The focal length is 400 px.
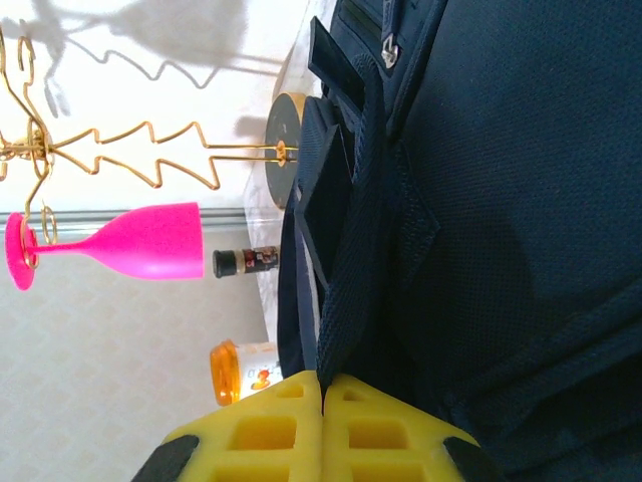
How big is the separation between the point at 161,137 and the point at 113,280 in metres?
0.29

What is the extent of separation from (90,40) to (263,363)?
17.67 inches

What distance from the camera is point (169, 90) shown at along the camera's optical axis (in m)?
0.54

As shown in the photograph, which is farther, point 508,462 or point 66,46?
point 66,46

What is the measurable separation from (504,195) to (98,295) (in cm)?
75.7

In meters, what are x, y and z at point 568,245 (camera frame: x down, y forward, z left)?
(0.000, 0.091, -0.057)

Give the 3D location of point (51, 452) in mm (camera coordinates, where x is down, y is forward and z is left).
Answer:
(311, 586, 403)

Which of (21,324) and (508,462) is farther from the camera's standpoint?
(21,324)

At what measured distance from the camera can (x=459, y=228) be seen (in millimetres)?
117

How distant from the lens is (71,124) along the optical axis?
54.2 centimetres

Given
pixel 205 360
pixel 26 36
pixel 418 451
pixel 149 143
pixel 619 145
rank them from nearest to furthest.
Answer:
pixel 418 451 → pixel 619 145 → pixel 26 36 → pixel 149 143 → pixel 205 360

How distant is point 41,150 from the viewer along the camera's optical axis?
15.78 inches

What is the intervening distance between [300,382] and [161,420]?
0.68 meters

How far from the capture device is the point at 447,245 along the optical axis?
0.12 meters

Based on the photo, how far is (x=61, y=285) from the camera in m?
0.69

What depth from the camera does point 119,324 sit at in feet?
2.29

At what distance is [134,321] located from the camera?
2.326 feet

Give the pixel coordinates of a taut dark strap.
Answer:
[351,221]
